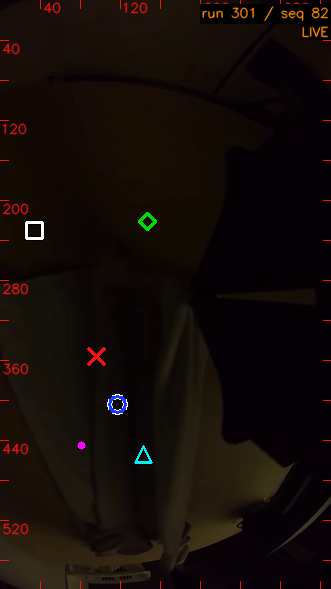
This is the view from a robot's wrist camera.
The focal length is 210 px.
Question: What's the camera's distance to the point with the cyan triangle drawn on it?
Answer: 7.3 inches

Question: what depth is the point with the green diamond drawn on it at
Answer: 7.9 inches

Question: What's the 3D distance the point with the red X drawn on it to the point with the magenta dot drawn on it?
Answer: 4.7 inches

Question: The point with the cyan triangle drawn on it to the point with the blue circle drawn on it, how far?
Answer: 3.1 inches

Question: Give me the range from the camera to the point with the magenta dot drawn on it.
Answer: 7.5 inches

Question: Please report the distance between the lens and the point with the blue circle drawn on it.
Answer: 7.0 inches

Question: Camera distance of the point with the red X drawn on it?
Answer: 7.1 inches

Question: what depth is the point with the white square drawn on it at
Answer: 6.9 inches

